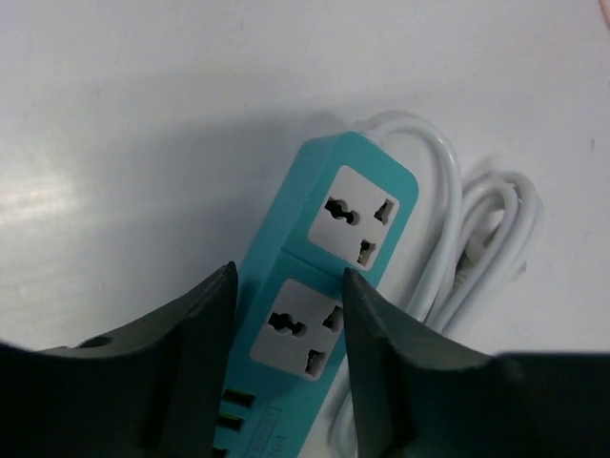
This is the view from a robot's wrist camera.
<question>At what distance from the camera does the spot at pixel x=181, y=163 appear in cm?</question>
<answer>14.8 cm</answer>
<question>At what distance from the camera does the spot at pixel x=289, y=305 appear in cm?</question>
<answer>13.4 cm</answer>
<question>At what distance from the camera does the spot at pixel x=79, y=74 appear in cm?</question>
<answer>13.0 cm</answer>
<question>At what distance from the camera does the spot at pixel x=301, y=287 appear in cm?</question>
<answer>13.5 cm</answer>
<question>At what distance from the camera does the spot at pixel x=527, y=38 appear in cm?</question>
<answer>22.2 cm</answer>
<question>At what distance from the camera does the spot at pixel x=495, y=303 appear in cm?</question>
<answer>23.5 cm</answer>
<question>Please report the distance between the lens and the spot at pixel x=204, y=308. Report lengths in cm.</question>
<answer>10.1 cm</answer>
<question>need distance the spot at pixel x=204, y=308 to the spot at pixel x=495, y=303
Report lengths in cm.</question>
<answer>20.1 cm</answer>
